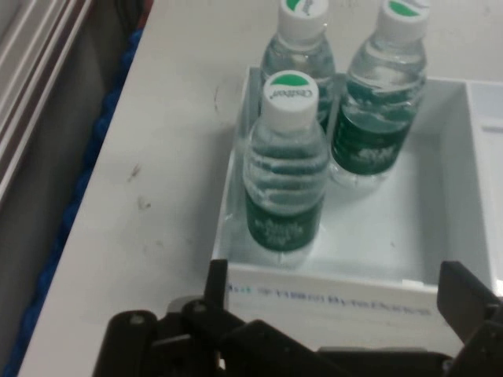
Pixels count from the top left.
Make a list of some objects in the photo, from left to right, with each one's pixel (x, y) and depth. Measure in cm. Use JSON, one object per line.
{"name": "clear plastic water bottle", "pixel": [286, 159], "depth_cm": 29.5}
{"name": "clear plastic water bottle", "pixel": [299, 42], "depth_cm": 32.5}
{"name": "white tray", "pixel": [369, 276], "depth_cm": 40.6}
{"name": "clear plastic water bottle", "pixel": [380, 103], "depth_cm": 34.8}

